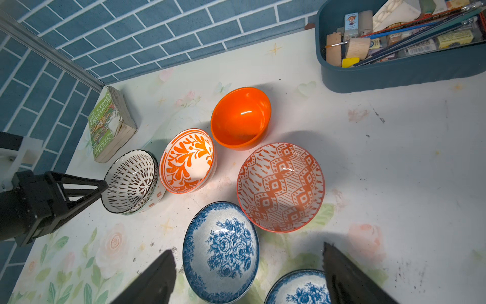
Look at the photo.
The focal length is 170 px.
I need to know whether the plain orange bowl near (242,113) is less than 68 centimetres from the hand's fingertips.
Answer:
yes
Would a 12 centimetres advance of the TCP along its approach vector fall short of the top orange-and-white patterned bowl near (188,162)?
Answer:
yes
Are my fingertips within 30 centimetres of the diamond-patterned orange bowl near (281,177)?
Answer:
yes
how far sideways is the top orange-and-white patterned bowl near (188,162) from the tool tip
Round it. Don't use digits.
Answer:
left twelve centimetres
